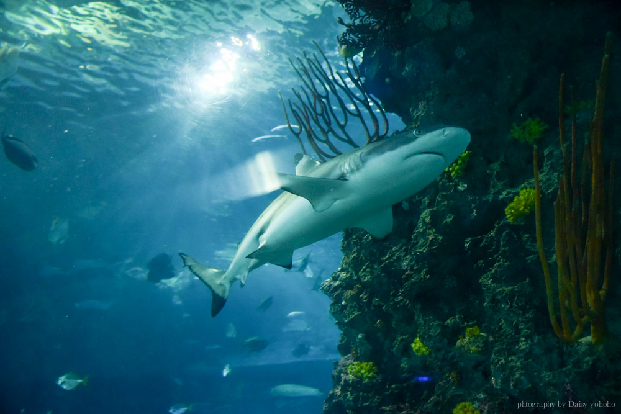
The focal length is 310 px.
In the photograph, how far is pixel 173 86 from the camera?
1428 cm

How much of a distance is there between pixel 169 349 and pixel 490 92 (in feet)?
133

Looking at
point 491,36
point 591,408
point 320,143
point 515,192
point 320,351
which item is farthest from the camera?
point 320,351

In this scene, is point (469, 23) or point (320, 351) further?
point (320, 351)

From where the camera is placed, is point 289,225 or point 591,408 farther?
point 289,225

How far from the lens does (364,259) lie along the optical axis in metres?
5.99

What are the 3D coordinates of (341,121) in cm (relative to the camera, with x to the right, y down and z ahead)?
(153, -418, 1519)

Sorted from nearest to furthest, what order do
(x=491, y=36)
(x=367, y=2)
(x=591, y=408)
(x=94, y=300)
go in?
(x=591, y=408) < (x=491, y=36) < (x=367, y=2) < (x=94, y=300)

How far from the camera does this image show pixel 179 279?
113ft

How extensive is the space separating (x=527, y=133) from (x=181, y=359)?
4123cm

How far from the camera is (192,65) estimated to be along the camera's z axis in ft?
42.7

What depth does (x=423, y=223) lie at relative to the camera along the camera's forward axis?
15.4ft

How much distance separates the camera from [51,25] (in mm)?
11867

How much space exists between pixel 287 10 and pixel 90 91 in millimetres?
10837

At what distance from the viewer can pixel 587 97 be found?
396cm

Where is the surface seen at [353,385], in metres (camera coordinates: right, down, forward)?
(0.79, 3.33, 5.82)

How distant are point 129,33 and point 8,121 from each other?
1072 centimetres

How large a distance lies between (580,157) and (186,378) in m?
42.6

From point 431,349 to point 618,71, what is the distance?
421 centimetres

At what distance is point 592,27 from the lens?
4.29 metres

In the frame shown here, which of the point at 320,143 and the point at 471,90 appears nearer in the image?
the point at 471,90

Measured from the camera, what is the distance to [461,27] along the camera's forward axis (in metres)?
5.19

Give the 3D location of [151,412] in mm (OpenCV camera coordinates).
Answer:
(-16934, 21939, 33250)
